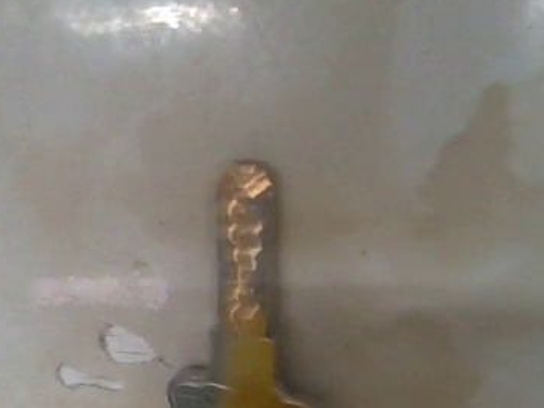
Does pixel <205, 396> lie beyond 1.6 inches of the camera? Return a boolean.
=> true
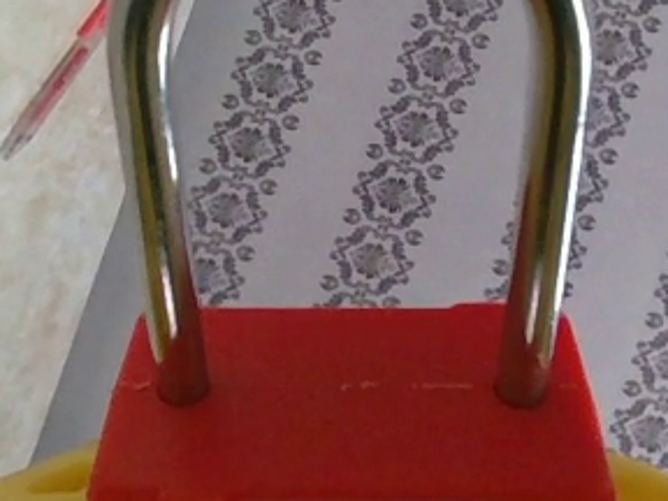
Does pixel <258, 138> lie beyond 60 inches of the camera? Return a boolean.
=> false
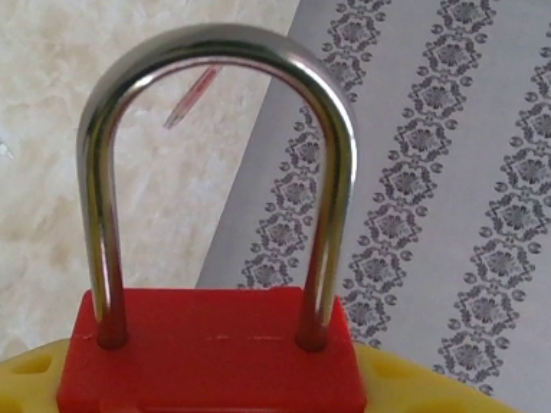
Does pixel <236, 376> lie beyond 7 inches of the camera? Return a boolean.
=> false
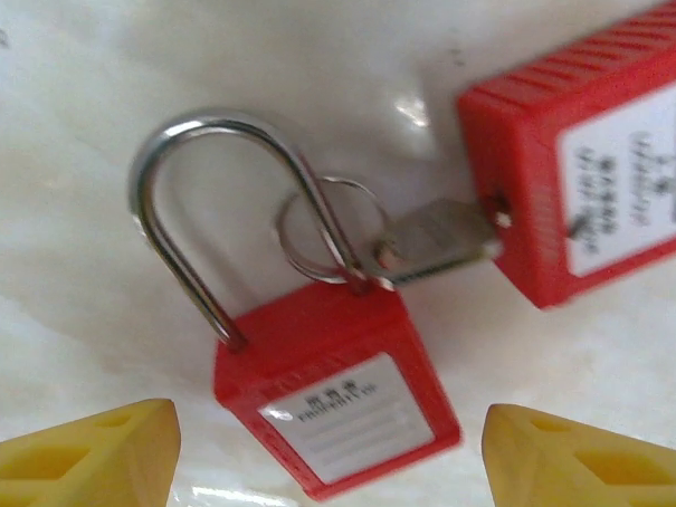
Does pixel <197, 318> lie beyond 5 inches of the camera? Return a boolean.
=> false
